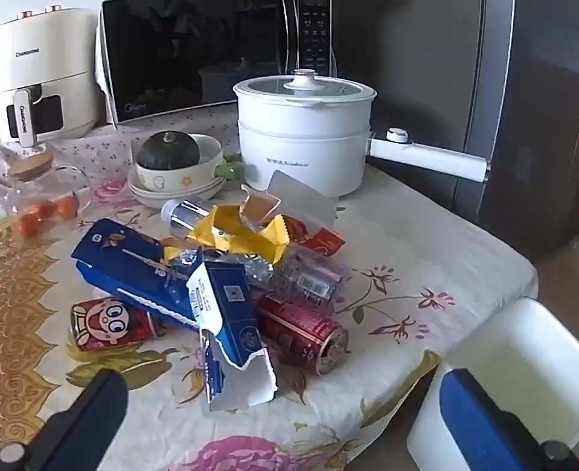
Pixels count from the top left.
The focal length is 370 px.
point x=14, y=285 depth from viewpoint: 0.419 metres
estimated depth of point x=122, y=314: 0.326 metres
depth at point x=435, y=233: 0.533 metres
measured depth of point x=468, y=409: 0.086 metres
